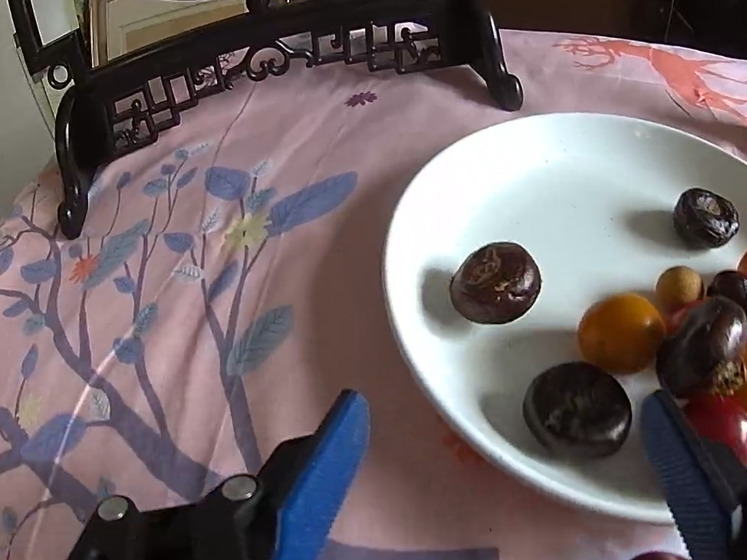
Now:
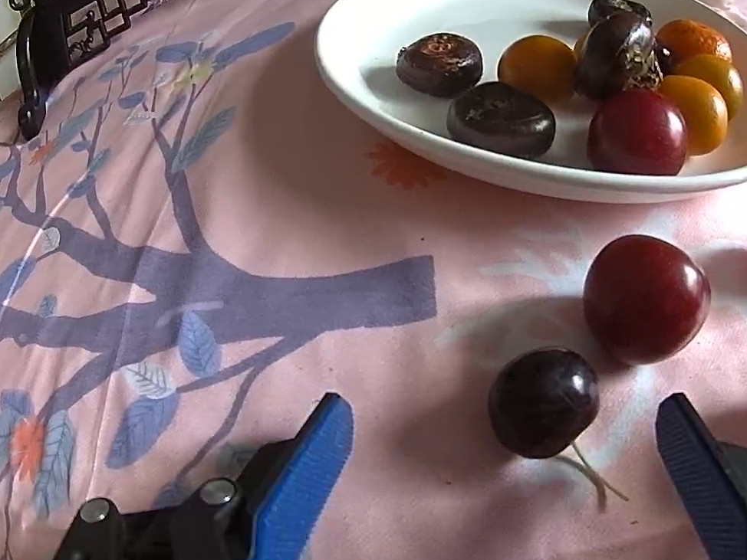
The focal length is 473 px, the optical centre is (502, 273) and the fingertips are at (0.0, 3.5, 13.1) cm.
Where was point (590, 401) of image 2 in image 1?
out of view
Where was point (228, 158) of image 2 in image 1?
[288, 383]
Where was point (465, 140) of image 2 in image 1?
[539, 442]
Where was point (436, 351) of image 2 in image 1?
out of view
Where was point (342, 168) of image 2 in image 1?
[412, 427]
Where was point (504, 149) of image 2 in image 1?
[576, 459]
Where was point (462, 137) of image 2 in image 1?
[536, 436]
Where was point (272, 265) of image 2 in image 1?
[344, 529]
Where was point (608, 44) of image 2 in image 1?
[703, 361]
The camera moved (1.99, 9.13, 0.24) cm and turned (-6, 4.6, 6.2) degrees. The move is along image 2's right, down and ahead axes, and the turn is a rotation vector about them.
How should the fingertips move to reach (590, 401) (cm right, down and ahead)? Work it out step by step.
Same point in image 1: out of view, so can't triangulate
Depth ≈ 11.7 cm
Right of the camera ≈ 2.3 cm
Down from the camera ≈ 3.3 cm
Offset = (right, down, depth) − fingertips = (2.3, 3.3, 11.7) − (0.0, 3.5, 13.1) = (2.3, -0.2, -1.4) cm
Would closing now pinch that exact spot? maybe
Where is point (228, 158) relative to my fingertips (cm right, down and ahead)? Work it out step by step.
Same point in image 1: (288, 383)
Lens distortion: too large to triangulate
Depth ≈ 18.6 cm
Right of the camera ≈ -12.6 cm
Down from the camera ≈ -5.2 cm
Offset = (right, down, depth) − fingertips = (-12.6, -5.2, 18.6) − (0.0, 3.5, 13.1) = (-12.6, -8.7, 5.5) cm
Would closing now pinch that exact spot? no
